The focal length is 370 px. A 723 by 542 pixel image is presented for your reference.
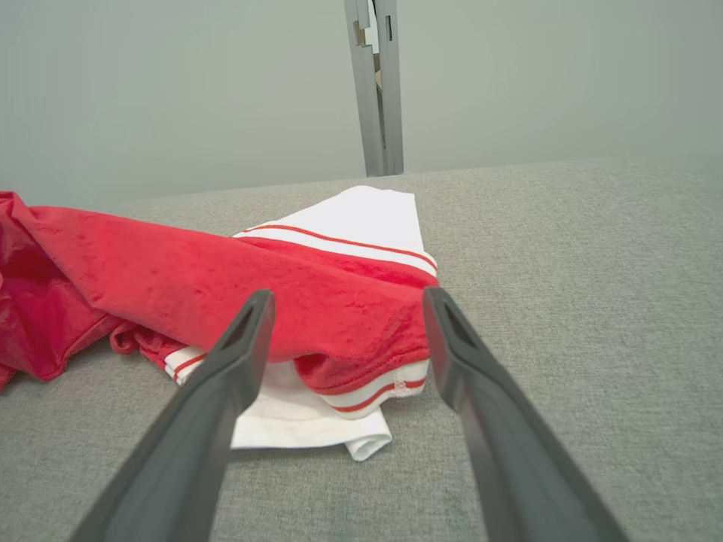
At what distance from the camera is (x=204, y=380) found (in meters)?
0.08

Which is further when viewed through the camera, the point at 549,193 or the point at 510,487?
the point at 549,193

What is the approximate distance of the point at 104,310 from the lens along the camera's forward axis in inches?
8.35

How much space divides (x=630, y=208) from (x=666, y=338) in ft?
0.48

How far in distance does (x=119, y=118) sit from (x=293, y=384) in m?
0.76

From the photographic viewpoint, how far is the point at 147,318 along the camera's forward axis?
20.2cm

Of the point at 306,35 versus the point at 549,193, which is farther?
the point at 306,35

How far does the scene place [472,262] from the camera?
27.4 cm

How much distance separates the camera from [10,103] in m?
0.69

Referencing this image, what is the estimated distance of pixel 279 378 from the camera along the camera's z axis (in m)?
0.21

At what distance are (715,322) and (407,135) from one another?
22.26 inches

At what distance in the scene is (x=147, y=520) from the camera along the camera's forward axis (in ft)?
0.17

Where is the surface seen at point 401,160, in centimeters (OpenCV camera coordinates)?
(7.7, -21.3, 72.3)

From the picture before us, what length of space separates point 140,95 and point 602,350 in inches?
32.07

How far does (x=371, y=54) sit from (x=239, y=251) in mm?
551

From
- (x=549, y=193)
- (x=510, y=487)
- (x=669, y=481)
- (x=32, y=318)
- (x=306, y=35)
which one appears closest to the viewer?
(x=510, y=487)

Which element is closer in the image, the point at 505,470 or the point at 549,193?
the point at 505,470

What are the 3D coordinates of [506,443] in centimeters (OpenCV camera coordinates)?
(2.6, 3.1, 6.8)

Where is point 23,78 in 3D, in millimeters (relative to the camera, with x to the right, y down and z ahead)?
(-663, -380, 659)

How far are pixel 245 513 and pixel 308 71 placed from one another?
2.157 feet

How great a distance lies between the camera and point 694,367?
0.19 metres

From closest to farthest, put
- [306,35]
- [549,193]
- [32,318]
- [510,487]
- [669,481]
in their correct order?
[510,487] < [669,481] < [32,318] < [549,193] < [306,35]

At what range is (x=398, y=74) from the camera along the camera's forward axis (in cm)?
63.3
